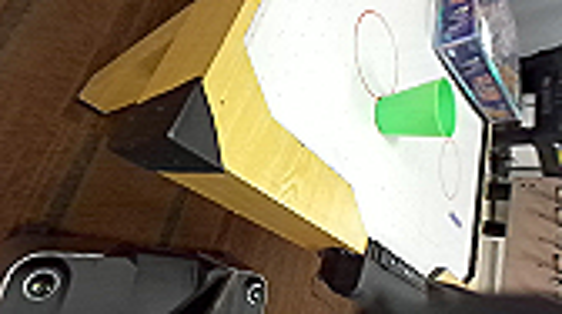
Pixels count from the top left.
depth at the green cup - 377 millimetres
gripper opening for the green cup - 58 millimetres
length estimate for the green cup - 106 millimetres
